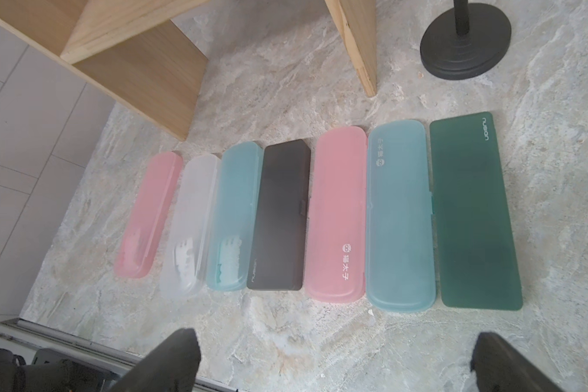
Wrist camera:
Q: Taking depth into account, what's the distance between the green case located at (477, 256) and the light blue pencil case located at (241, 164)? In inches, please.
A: 14.1
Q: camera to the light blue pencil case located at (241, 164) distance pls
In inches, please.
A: 18.6
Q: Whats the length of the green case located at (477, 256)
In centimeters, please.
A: 19.2
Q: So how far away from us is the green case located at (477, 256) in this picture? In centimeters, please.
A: 28.8
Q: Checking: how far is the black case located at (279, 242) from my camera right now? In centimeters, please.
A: 38.4
